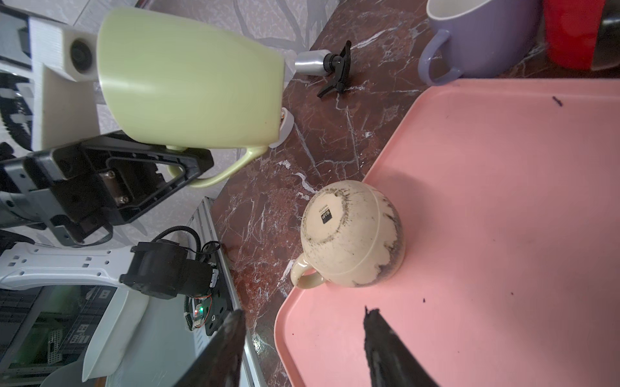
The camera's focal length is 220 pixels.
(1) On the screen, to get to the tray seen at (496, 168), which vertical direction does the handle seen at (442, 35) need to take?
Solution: down
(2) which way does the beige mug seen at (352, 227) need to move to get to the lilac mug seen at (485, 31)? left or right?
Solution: right
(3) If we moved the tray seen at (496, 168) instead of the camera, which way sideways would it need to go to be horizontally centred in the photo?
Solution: left
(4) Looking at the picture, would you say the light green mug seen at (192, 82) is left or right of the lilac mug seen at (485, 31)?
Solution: left
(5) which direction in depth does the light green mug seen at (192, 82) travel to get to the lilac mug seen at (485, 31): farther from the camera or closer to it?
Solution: farther
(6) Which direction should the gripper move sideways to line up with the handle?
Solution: right
